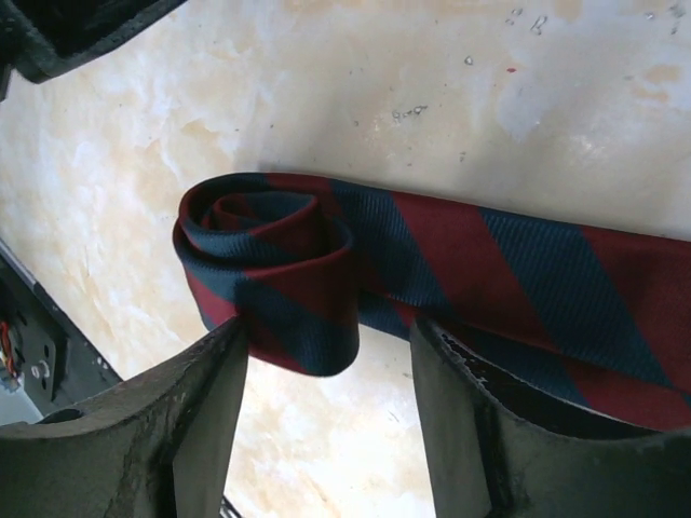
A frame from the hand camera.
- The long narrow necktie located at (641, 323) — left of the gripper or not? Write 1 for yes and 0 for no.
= 0
